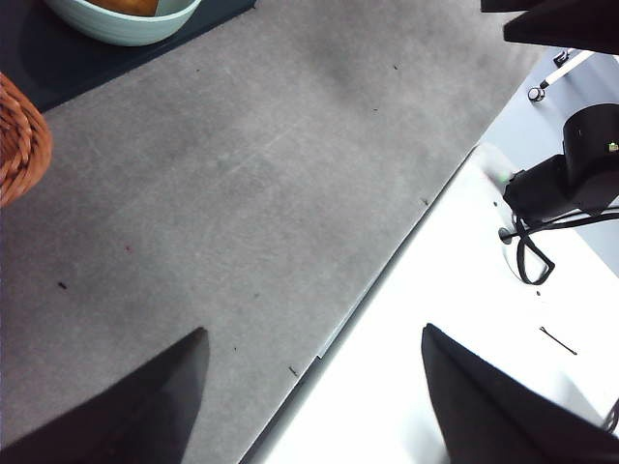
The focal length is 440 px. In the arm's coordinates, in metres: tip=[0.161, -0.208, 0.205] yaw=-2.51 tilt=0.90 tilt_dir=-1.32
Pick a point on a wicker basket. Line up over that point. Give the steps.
Wicker basket: at (24, 130)
Spot straight below the gripper: (191, 401)
Error right in the image ≈ -0.112 m
Error up in the image ≈ 0.116 m
Image right, in the arm's axes = (cos(yaw), sin(yaw)) = (cos(-2.51), sin(-2.51)) = (-0.807, -0.590)
Image up, in the arm's axes = (-sin(yaw), cos(yaw)) = (0.590, -0.807)
Move = error right × image right + error up × image up = -0.112 × (-0.807, -0.590) + 0.116 × (0.590, -0.807) = (0.159, -0.028) m
Goal = tip + move = (0.161, -0.208) + (0.159, -0.028) = (0.320, -0.236) m
Distance to move = √(0.159² + (-0.028)²) = 0.161 m
Already lined up (within 0.02 m)? 0.161 ≥ 0.02, so no
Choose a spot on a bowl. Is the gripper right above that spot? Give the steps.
Bowl: at (108, 26)
Spot straight below the gripper: (191, 401)
Error right in the image ≈ -0.092 m
Error up in the image ≈ 0.221 m
Image right, in the arm's axes = (cos(yaw), sin(yaw)) = (cos(-2.51), sin(-2.51)) = (-0.807, -0.590)
Image up, in the arm's axes = (-sin(yaw), cos(yaw)) = (0.590, -0.807)
Move = error right × image right + error up × image up = -0.092 × (-0.807, -0.590) + 0.221 × (0.590, -0.807) = (0.205, -0.124) m
Goal = tip + move = (0.161, -0.208) + (0.205, -0.124) = (0.366, -0.332) m
Distance to move = √(0.205² + (-0.124)²) = 0.240 m
Lined up (within 0.02 m)? 0.240 ≥ 0.02, so no
